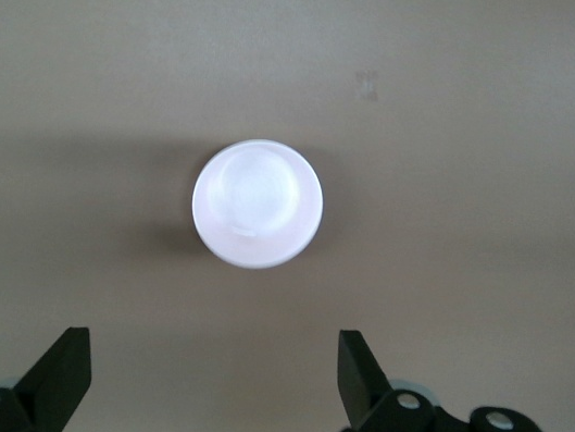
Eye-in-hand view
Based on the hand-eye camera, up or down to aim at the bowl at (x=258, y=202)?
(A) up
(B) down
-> A
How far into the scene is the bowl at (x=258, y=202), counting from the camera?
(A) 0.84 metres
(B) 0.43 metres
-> B
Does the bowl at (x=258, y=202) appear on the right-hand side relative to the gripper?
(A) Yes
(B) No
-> A
